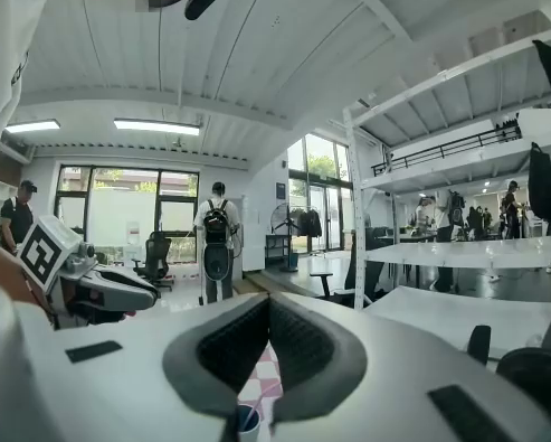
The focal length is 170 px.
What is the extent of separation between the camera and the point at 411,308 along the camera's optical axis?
0.810m

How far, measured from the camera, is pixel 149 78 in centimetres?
126.3

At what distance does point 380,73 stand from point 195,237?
421.8 centimetres

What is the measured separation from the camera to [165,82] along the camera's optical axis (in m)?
1.382

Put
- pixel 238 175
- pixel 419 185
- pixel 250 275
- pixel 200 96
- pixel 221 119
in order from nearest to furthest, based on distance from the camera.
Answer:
pixel 419 185 < pixel 200 96 < pixel 221 119 < pixel 250 275 < pixel 238 175

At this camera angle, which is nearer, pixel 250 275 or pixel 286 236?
pixel 250 275

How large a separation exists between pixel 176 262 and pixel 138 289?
386.2 centimetres

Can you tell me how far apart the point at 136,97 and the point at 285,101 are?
1.900 meters

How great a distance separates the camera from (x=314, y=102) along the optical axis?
6.346 ft

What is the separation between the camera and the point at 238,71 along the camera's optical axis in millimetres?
1417

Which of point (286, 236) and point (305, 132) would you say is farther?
point (286, 236)

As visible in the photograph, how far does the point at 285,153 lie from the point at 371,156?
471.0 centimetres

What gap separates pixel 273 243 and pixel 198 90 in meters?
3.356

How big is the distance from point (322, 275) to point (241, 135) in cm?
265.3

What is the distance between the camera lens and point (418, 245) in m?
0.986

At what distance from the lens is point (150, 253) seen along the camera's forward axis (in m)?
2.330

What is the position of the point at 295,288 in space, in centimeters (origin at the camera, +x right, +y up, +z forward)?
(30.6, -101.8, 246.8)

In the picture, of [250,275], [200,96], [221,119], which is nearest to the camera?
[200,96]

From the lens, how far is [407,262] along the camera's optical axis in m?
0.699

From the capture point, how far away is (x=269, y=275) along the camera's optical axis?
10.454ft

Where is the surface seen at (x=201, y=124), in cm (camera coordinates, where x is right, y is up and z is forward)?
(-120.6, 156.5, 236.9)

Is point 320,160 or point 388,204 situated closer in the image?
point 320,160

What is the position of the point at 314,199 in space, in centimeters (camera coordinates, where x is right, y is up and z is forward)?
(126.5, 68.0, 533.3)
